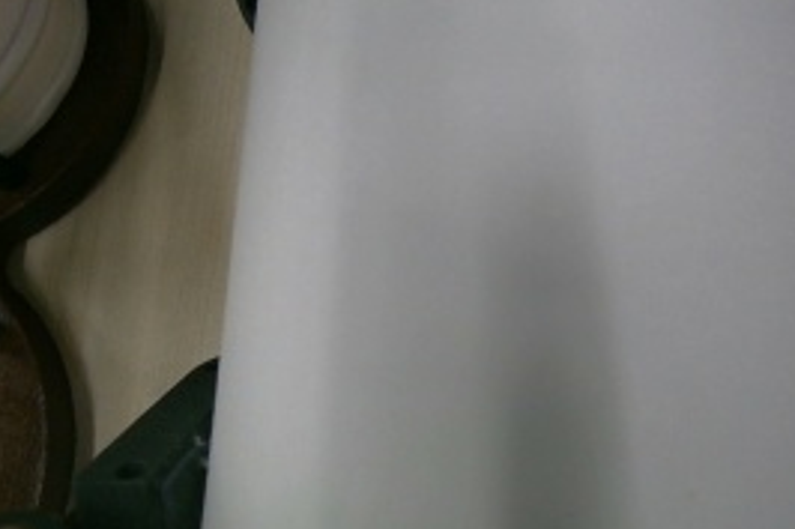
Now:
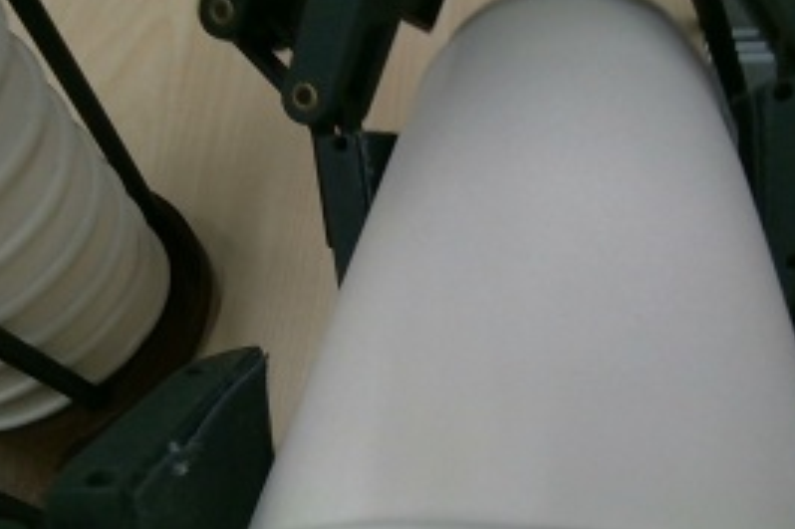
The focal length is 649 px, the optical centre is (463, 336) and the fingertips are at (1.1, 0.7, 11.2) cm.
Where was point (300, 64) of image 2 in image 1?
out of view
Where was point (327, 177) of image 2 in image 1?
out of view
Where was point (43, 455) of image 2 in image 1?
out of view
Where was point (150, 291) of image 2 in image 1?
[62, 33]
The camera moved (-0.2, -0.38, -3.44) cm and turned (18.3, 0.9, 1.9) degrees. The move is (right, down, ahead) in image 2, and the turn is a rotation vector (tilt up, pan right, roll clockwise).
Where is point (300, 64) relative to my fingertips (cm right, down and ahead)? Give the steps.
In image 1: out of view, so can't triangulate
Estimated depth ≈ 11.4 cm
Right of the camera = (x - centre x) * depth / focal length = (300 - 463) * 11.4 / 649 = -2.9 cm
Down from the camera = (y - centre y) * depth / focal length = (64 - 336) * 11.4 / 649 = -4.8 cm
Offset = (right, down, depth) - fingertips = (-2.9, -4.8, 11.4) - (1.1, 0.7, 11.2) = (-4.0, -5.5, 0.2) cm
Between the fingers? no
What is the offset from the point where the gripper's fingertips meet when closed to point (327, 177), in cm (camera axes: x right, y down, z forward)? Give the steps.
In image 1: out of view, so can't triangulate
Estimated depth ≈ 11.9 cm
Right of the camera = (x - centre x) * depth / focal length = (327 - 463) * 11.9 / 649 = -2.5 cm
Down from the camera = (y - centre y) * depth / focal length = (177 - 336) * 11.9 / 649 = -2.9 cm
Offset = (right, down, depth) - fingertips = (-2.5, -2.9, 11.9) - (1.1, 0.7, 11.2) = (-3.6, -3.6, 0.7) cm
Between the fingers? no
